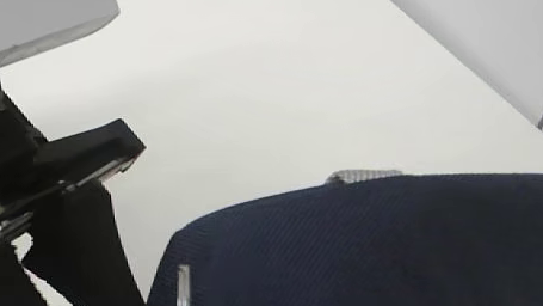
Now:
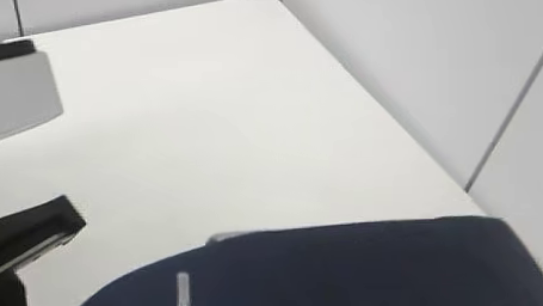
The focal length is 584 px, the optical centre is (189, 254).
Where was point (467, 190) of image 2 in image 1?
[541, 127]
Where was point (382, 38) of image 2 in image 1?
out of view
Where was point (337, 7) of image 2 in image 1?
out of view
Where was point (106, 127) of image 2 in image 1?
[153, 80]
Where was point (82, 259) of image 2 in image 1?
[135, 214]
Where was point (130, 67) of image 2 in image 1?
[174, 18]
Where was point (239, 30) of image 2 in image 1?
out of view
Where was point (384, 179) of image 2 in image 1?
[451, 120]
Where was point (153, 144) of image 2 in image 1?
[201, 94]
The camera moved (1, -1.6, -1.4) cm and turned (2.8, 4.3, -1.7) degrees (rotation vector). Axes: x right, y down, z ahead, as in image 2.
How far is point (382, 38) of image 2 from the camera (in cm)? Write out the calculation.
Match in image 1: out of view, so can't triangulate
Estimated depth: about 64.5 cm
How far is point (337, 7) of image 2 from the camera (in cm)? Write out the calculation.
Match in image 1: out of view, so can't triangulate
Estimated depth: about 70.9 cm
